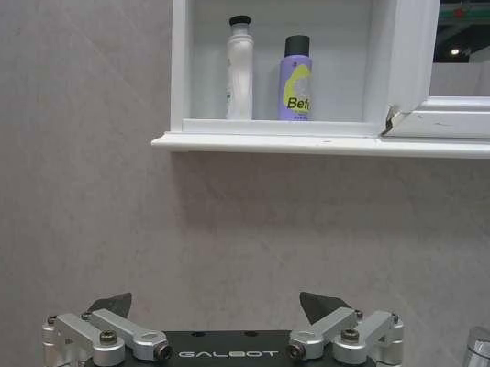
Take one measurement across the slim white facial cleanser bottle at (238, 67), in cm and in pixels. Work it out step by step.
Actual span ~ 3.5 cm
Endpoints: (228, 67), (253, 68)
Span in pixels = sqrt((253 - 228)**2 + (68 - 67)**2) = 25 px
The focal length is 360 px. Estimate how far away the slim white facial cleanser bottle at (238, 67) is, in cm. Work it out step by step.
Distance from the camera = focal length * actual span / span in pixels = 360 * 3.5 / 25 = 50.4 cm
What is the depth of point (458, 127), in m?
0.433
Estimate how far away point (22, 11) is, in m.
0.598
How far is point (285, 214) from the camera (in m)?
0.582
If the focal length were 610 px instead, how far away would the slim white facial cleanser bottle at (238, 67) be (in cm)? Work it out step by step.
Distance from the camera = focal length * actual span / span in pixels = 610 * 3.5 / 25 = 85.4 cm
